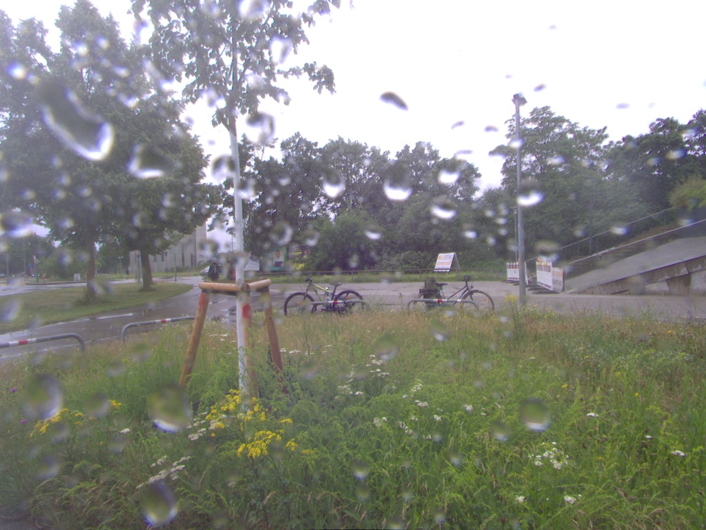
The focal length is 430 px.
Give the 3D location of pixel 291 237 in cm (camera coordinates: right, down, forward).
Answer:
(-697, -295, 4885)

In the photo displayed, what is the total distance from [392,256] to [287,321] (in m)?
35.0

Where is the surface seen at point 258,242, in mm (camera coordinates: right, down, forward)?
(-11001, -2457, 50364)

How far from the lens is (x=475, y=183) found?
4695cm

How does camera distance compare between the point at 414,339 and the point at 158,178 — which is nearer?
the point at 414,339

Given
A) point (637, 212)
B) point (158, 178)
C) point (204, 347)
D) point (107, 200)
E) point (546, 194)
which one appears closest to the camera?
point (204, 347)

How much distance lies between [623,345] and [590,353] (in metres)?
0.81

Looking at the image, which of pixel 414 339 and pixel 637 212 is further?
pixel 637 212

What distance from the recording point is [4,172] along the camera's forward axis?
52.7ft

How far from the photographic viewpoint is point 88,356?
19.4ft

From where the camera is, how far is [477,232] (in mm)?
41076

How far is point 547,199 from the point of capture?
38166mm

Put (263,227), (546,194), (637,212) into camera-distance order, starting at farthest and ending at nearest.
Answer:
1. (263,227)
2. (546,194)
3. (637,212)

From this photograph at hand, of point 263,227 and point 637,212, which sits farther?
point 263,227

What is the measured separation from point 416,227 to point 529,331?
38.5 m

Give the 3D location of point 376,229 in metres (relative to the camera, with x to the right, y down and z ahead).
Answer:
(2.44, -3.58, 45.77)

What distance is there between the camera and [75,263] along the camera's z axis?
63.0 metres

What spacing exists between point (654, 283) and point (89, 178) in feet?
61.5

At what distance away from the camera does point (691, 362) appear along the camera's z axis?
386cm

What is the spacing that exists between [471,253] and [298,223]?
20.1 m

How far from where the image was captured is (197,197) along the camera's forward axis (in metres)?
26.4

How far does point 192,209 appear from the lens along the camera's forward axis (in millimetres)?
28175

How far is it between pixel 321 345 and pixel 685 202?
1819 centimetres
